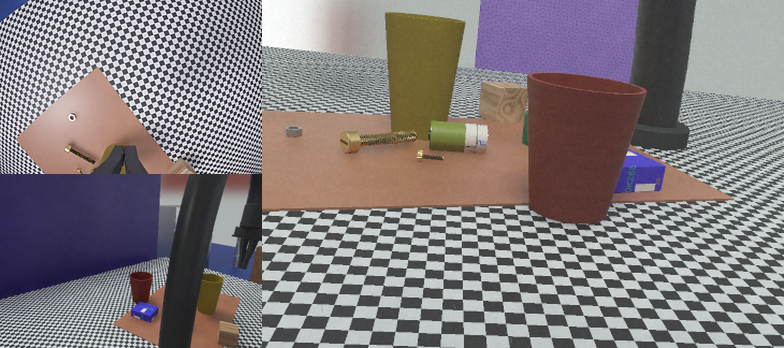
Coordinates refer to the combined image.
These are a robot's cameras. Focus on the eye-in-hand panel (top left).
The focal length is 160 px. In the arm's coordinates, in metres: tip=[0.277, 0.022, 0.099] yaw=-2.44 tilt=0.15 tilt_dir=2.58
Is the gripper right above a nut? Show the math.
Nut: at (71, 118)
Spot straight below the gripper: (126, 111)
Offset right in the picture ≈ -0.104 m
Offset up in the picture ≈ -0.015 m
Picture right, in the arm's axes = (cos(yaw), sin(yaw)) = (cos(-2.44), sin(-2.44)) = (-0.764, -0.645)
Picture up, in the arm's axes = (-sin(yaw), cos(yaw)) = (0.645, -0.764)
Move = offset right × picture right + offset up × picture up = -0.104 × (-0.764, -0.645) + (-0.015) × (0.645, -0.764) = (0.070, 0.079) m
Goal = tip + move = (0.277, 0.022) + (0.070, 0.079) = (0.347, 0.101) m
Distance to move = √(0.070² + 0.079²) = 0.106 m
Lined up (within 0.02 m)? 0.106 ≥ 0.02, so no
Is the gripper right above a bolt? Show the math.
Bolt: at (86, 158)
Spot straight below the gripper: (126, 111)
Offset right in the picture ≈ -0.081 m
Offset up in the picture ≈ -0.096 m
Picture right, in the arm's axes = (cos(yaw), sin(yaw)) = (cos(-2.44), sin(-2.44)) = (-0.764, -0.645)
Picture up, in the arm's axes = (-sin(yaw), cos(yaw)) = (0.645, -0.764)
Move = offset right × picture right + offset up × picture up = -0.081 × (-0.764, -0.645) + (-0.096) × (0.645, -0.764) = (0.000, 0.126) m
Goal = tip + move = (0.277, 0.022) + (0.000, 0.126) = (0.277, 0.148) m
Distance to move = √(0.000² + 0.126²) = 0.126 m
Lined up (within 0.02 m)? 0.126 ≥ 0.02, so no
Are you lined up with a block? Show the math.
Block: at (182, 172)
Spot straight below the gripper: (126, 111)
Offset right in the picture ≈ 0.104 m
Offset up in the picture ≈ -0.120 m
Picture right, in the arm's axes = (cos(yaw), sin(yaw)) = (cos(-2.44), sin(-2.44)) = (-0.764, -0.645)
Picture up, in the arm's axes = (-sin(yaw), cos(yaw)) = (0.645, -0.764)
Move = offset right × picture right + offset up × picture up = 0.104 × (-0.764, -0.645) + (-0.120) × (0.645, -0.764) = (-0.157, 0.025) m
Goal = tip + move = (0.277, 0.022) + (-0.157, 0.025) = (0.120, 0.047) m
Distance to move = √((-0.157)² + 0.025²) = 0.159 m
Lined up (within 0.02 m)? 0.159 ≥ 0.02, so no
